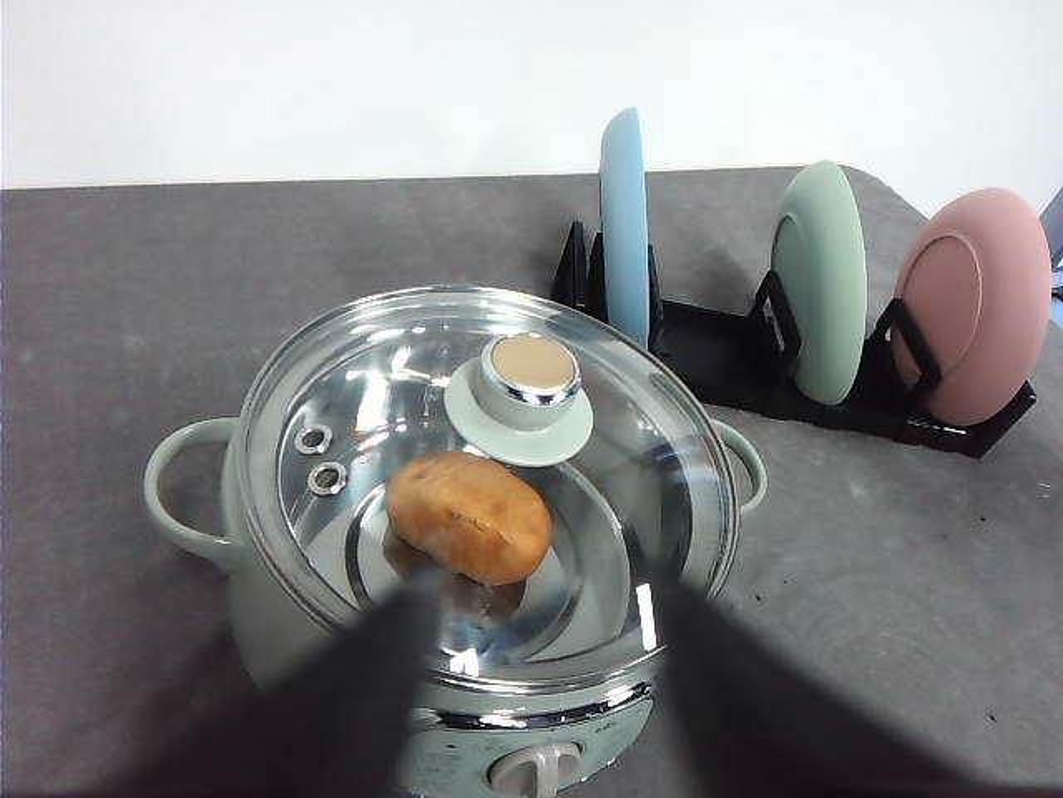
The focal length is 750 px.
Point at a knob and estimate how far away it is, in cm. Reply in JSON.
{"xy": [533, 772], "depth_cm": 31.3}
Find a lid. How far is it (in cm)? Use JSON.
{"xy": [352, 399], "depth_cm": 40.2}
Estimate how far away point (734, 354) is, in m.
0.70
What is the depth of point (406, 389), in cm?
42.7
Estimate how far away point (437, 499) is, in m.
0.39
